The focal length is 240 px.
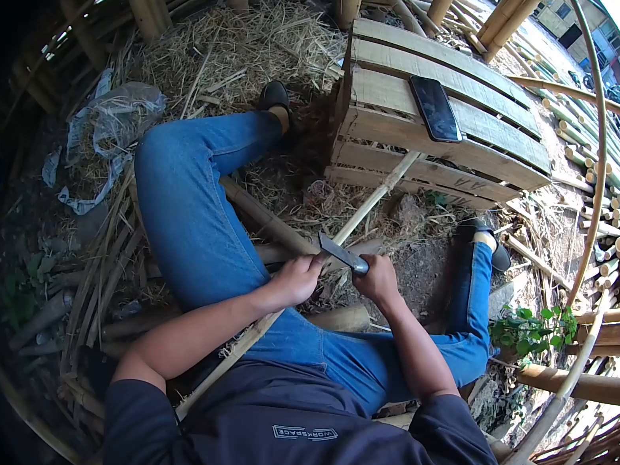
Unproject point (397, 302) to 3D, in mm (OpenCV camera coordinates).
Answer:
(167, 136, 435)

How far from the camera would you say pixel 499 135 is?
0.399 meters

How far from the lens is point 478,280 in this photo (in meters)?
0.560

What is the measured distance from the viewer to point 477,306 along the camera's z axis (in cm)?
51.1

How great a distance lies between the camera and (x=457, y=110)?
396 mm

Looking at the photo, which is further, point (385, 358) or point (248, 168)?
point (248, 168)

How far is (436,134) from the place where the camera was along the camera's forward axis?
368 millimetres

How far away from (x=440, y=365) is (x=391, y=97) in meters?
0.515

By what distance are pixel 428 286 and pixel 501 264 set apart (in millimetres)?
344

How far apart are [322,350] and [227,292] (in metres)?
0.202

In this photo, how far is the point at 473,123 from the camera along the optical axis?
398 mm

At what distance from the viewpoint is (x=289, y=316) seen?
0.420 m

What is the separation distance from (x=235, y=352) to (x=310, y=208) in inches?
17.29

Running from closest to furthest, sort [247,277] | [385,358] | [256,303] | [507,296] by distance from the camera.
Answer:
[256,303] < [247,277] < [385,358] < [507,296]

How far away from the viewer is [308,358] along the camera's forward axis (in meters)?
0.386

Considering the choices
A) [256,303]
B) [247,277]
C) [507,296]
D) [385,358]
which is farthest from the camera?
[507,296]

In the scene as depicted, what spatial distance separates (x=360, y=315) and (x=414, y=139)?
0.426m

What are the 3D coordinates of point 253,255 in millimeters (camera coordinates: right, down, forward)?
(-94, 38, 400)

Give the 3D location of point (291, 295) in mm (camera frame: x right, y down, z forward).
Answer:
(-28, 91, 347)

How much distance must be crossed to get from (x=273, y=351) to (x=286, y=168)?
52.3 centimetres

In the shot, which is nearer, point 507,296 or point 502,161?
point 502,161

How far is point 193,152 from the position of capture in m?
0.321
